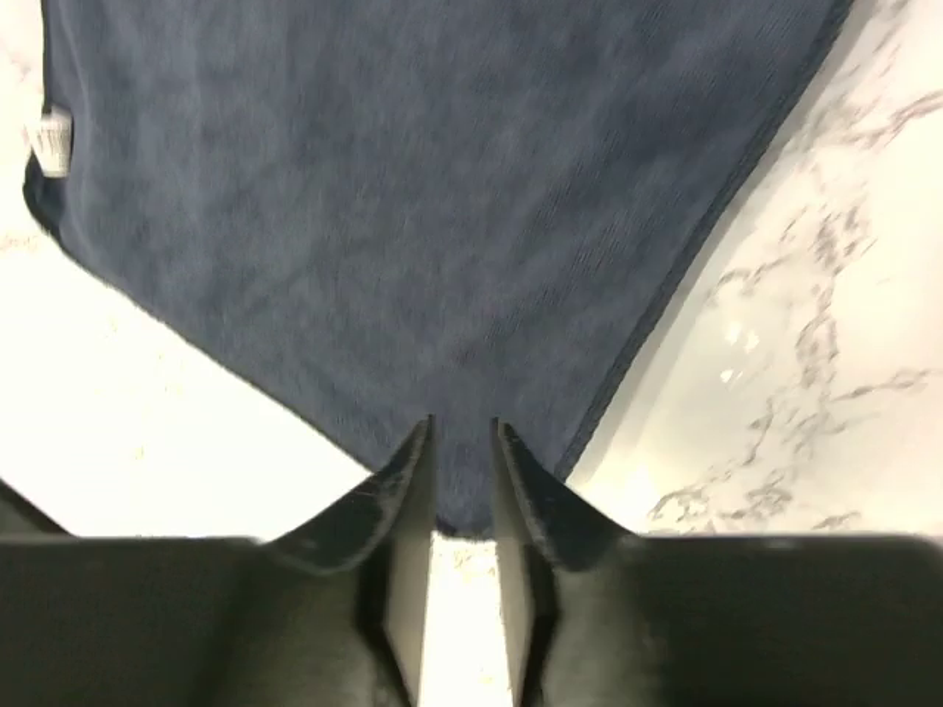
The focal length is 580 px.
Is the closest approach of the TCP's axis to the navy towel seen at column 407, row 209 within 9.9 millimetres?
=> no
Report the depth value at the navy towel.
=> Approximately 212 millimetres.
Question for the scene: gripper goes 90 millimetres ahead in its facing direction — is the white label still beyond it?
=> yes
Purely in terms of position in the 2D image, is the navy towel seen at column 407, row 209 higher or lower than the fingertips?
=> Higher.
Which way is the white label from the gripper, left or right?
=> left
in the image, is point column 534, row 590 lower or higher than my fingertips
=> Lower.
